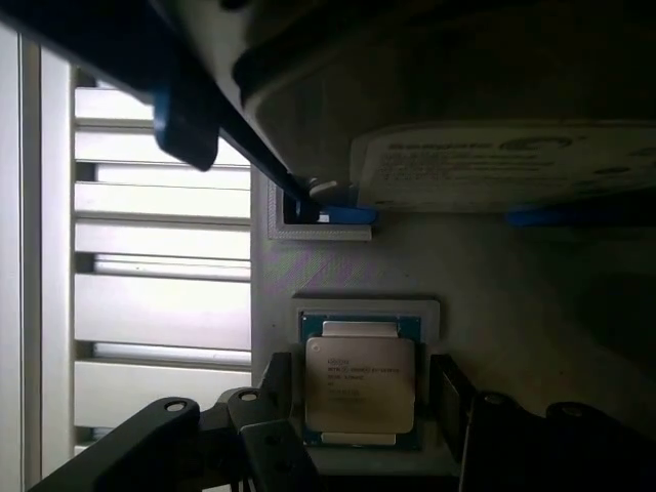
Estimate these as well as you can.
Prompt: Tell me the distance from the camera to point (96, 355).
[A] 29 cm
[B] 45 cm
[C] 70 cm
[D] 18 cm
Response: D

Prompt: distance camera point (56, 270)
[A] 32 cm
[B] 18 cm
[C] 57 cm
Response: B

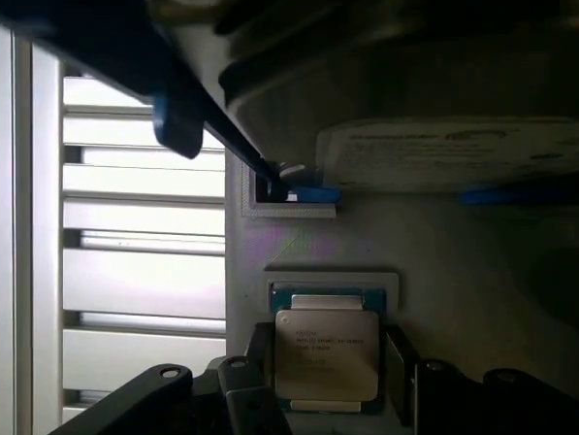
Prompt: Tell me the distance from the camera to point (539, 277).
[A] 16 cm
[B] 31 cm
Response: A

Prompt: distance camera point (382, 299)
[A] 31 cm
[B] 16 cm
Response: B

